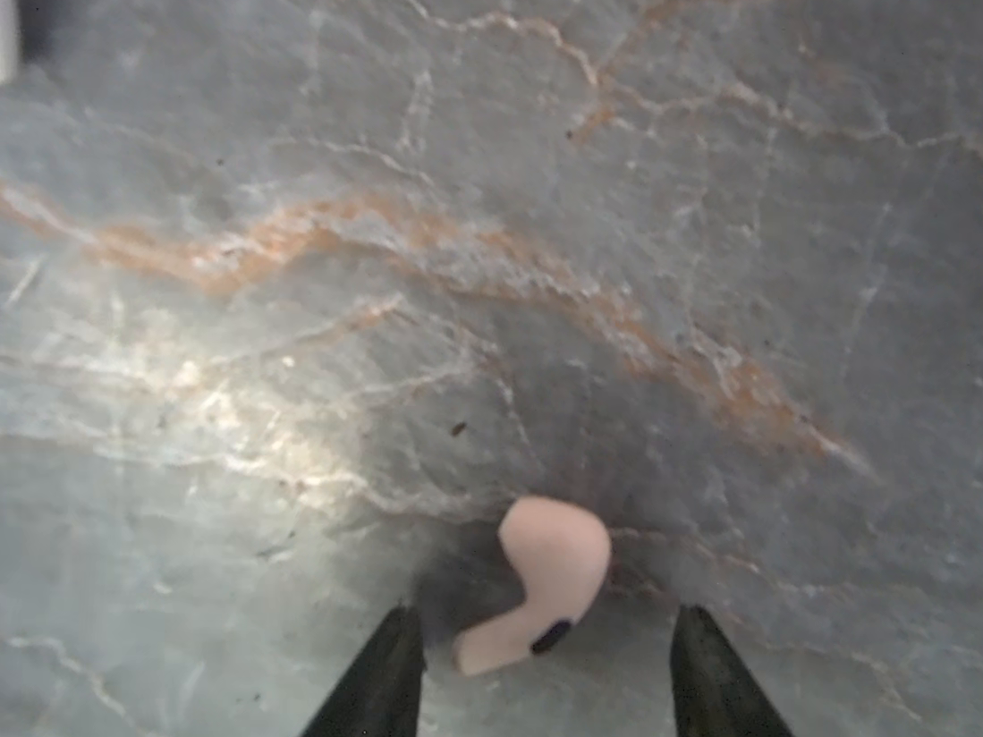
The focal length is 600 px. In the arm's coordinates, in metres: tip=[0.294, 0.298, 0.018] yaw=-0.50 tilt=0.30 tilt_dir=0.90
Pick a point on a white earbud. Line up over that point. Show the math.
White earbud: at (551, 533)
Spot straight below the gripper: (538, 626)
Gap right in the image: about 0.002 m
Gap up in the image: about 0.016 m
Image right, in the arm's axes = (cos(yaw), sin(yaw)) = (cos(-0.50), sin(-0.50)) = (0.878, -0.479)
Image up, in the arm's axes = (-sin(yaw), cos(yaw)) = (0.479, 0.878)
Move = gap right * image right + gap up * image up = 0.002 * (0.878, -0.479) + 0.016 * (0.479, 0.878) = (0.009, 0.013) m
Goal = tip + move = (0.294, 0.298) + (0.009, 0.013) = (0.303, 0.311) m
Distance to move = sqrt(0.009^2 + 0.013^2) = 0.016 m
Lined up to begin with (within 0.02 m)? 0.016 < 0.02, so yes
